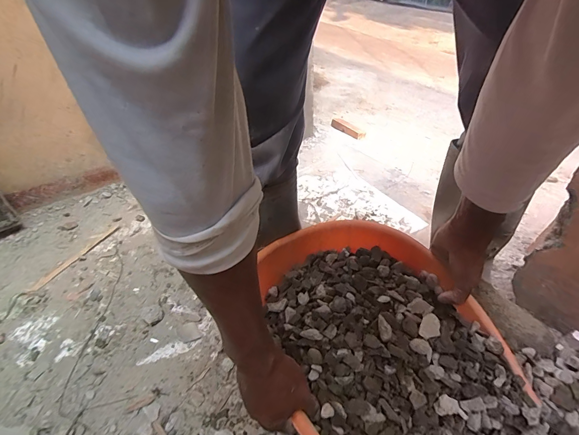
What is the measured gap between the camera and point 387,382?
0.438 metres

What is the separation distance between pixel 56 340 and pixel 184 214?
0.724 metres

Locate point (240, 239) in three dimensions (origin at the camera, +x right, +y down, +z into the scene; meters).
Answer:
(-0.037, 0.017, 0.244)

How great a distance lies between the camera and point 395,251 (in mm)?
583

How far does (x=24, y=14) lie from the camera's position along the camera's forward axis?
0.805 meters

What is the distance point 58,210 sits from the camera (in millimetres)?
1042

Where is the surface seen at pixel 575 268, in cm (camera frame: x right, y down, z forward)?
(47.4, 8.5, 52.6)

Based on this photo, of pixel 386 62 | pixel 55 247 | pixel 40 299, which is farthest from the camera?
pixel 386 62

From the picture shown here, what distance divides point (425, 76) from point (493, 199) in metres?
1.913

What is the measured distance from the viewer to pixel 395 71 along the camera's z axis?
83.85 inches

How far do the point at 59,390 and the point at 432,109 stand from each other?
71.60 inches

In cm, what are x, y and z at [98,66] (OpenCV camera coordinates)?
(-9.0, -7.1, 15.0)

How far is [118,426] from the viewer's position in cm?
55.1

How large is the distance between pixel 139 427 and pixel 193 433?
3.79 inches

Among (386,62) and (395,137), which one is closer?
(395,137)

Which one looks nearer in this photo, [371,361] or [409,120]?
[371,361]

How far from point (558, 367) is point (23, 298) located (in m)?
1.130

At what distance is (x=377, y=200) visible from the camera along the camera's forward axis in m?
1.009

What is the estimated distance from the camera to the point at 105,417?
56.6cm

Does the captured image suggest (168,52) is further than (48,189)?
No

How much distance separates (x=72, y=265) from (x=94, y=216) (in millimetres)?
208

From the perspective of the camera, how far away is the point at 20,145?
0.924 m

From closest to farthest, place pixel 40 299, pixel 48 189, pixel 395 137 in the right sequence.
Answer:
pixel 40 299 < pixel 48 189 < pixel 395 137
